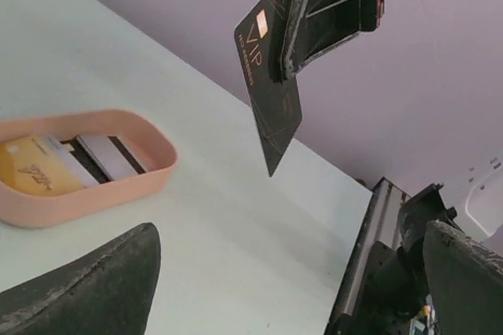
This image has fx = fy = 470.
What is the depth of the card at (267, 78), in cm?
24.2
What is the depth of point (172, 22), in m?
0.84
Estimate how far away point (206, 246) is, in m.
0.49
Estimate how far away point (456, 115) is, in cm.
76.8
